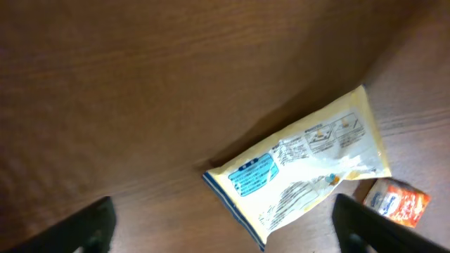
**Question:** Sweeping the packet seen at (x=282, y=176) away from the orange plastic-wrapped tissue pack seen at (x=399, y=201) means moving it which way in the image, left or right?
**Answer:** left

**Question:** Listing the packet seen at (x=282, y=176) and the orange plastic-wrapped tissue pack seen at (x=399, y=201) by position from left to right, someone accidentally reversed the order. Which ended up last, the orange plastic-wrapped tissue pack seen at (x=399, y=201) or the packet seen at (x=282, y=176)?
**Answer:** the packet

